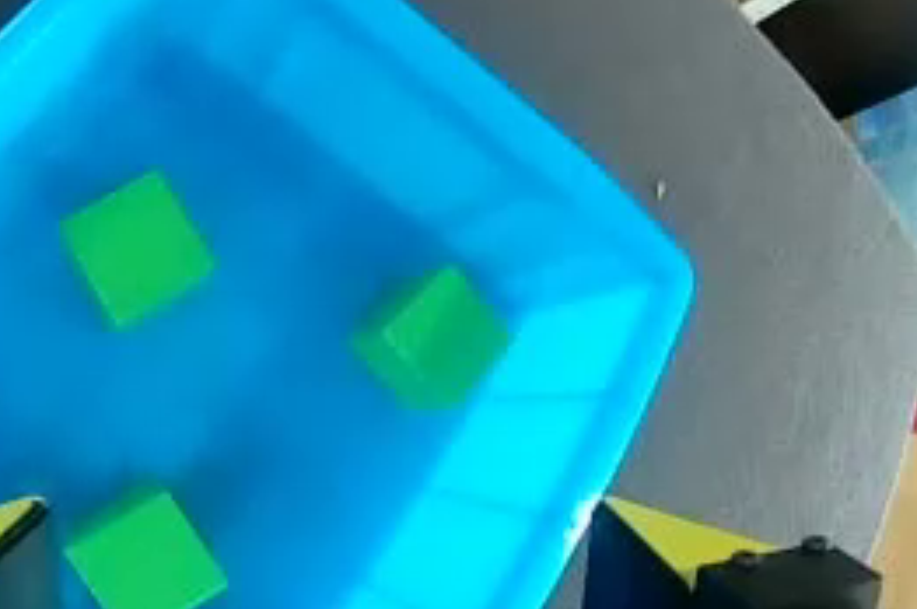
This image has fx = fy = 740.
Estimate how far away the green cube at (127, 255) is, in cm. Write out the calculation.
Actual size ≈ 2.9 cm
Endpoints: (84, 280), (188, 221)
Size in the image = sqrt((188 - 84)^2 + (280 - 221)^2) = 120 px
Depth = focal length * actual size / size in the image = 740 * 2.9 / 120 = 17.9 cm
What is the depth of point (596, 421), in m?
0.17
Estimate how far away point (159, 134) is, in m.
0.21
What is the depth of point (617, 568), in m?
0.09
